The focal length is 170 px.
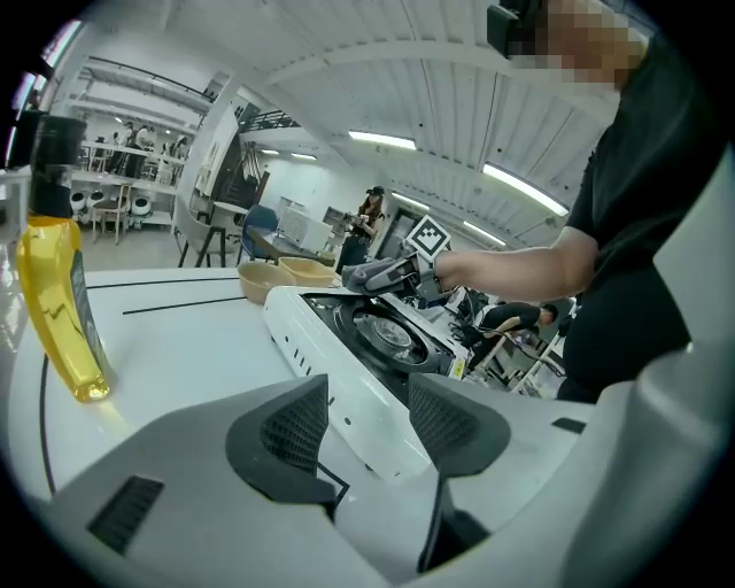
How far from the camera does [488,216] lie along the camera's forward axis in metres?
3.895

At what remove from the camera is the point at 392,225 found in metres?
5.565

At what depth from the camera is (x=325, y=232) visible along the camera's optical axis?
1489 millimetres

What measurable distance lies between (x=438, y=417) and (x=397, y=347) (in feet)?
0.611

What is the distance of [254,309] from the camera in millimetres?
283

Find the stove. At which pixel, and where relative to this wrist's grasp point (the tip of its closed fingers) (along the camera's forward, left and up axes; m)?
(334,369), offset (0.058, 0.041, -0.025)

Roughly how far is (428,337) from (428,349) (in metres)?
0.067

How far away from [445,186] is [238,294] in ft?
15.861

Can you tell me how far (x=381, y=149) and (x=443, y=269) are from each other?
3779 mm

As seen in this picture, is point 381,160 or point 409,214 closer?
point 381,160

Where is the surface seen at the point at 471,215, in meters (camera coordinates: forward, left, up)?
(4.374, -3.030, 2.250)

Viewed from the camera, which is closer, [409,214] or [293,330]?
[293,330]

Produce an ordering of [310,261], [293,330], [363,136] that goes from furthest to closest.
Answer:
[363,136], [310,261], [293,330]

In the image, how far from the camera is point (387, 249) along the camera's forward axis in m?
5.746

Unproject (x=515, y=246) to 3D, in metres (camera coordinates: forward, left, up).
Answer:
(4.056, -4.281, 1.340)

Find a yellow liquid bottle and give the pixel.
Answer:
(61, 293)

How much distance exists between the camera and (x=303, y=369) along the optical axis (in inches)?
7.25

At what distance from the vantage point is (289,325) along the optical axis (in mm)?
205

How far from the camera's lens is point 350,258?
78.71 inches
